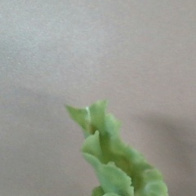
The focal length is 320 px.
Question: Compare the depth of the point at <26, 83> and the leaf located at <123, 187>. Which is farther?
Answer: It would be the point at <26, 83>.

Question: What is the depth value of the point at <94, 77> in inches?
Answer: Roughly 9.5 inches.

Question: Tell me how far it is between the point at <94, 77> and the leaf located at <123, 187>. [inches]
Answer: ~4.5 inches

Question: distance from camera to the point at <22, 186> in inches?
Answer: 10.1 inches.

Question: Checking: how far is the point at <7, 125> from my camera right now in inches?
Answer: The point at <7, 125> sits about 10.1 inches away.

